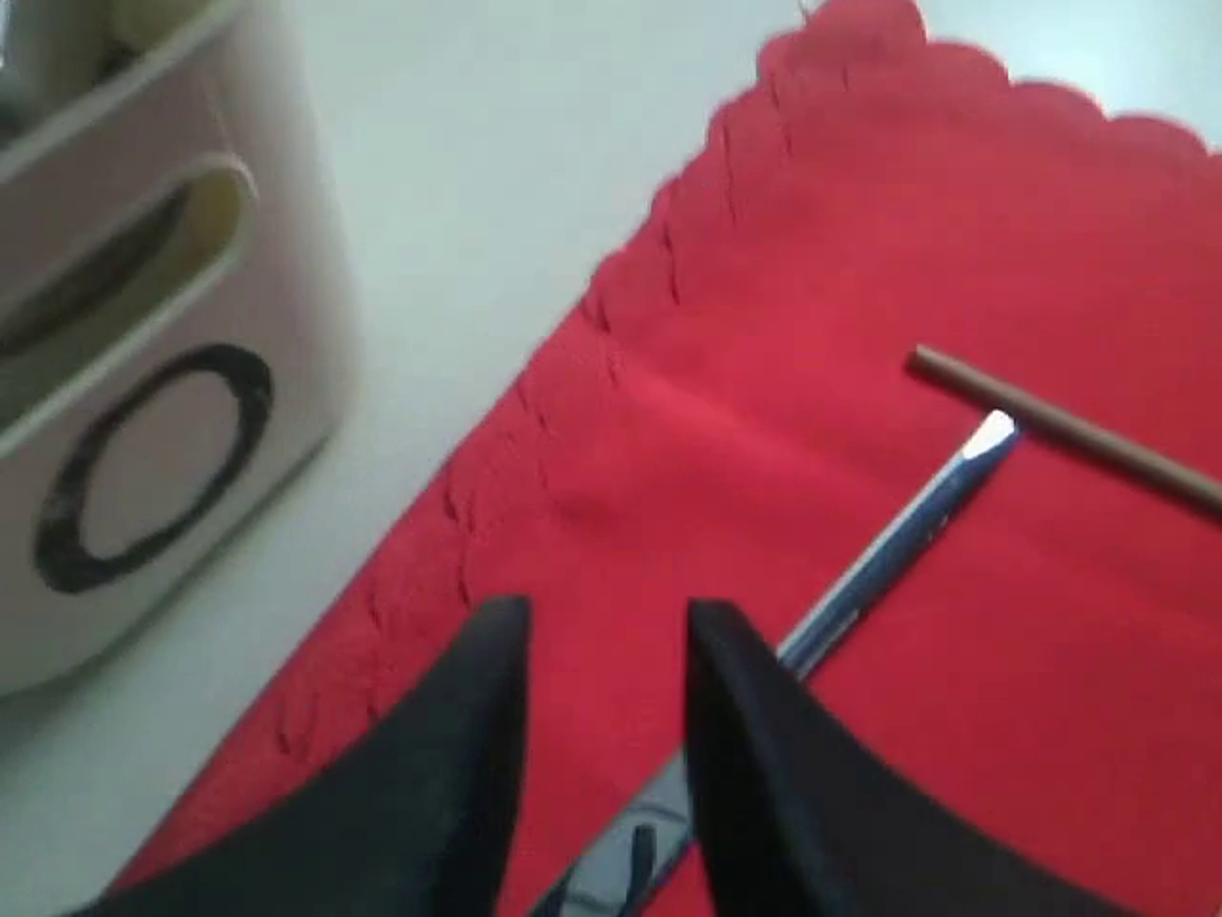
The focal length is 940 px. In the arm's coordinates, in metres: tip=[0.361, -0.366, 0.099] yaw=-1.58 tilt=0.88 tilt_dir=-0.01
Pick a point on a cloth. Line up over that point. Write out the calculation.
Cloth: pixel (718, 428)
Going straight down, the gripper lands at: (612, 799)
Error right in the picture ≈ 0.030 m
Error up in the picture ≈ 0.099 m
Picture right, in the arm's axes = (cos(yaw), sin(yaw)) = (cos(-1.58), sin(-1.58)) = (-0.009, -1.000)
Picture up, in the arm's axes = (-sin(yaw), cos(yaw)) = (1.000, -0.009)
Move = error right * picture right + error up * picture up = 0.030 * (-0.009, -1.000) + 0.099 * (1.000, -0.009) = (0.099, -0.031) m
New position = tip + move = (0.361, -0.366) + (0.099, -0.031) = (0.460, -0.397) m
Length of the move = sqrt(0.099^2 + (-0.031)^2) = 0.104 m
Lined up before the move (within 0.02 m)? 0.104 >= 0.02, so no
